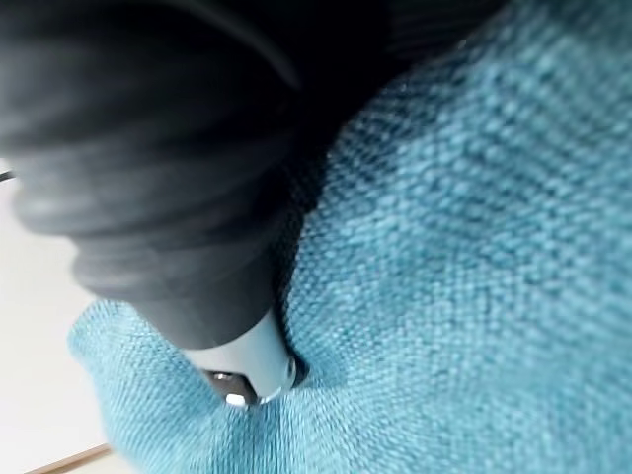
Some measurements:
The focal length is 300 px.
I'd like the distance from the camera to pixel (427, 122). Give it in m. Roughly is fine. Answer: 0.05 m
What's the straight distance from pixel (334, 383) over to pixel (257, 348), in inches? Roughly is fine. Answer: 1 in
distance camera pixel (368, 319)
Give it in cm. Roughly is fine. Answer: 6 cm
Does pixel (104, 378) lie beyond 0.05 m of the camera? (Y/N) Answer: Y
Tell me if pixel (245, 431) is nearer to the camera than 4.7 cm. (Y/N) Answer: N
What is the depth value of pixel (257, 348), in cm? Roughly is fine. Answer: 7 cm
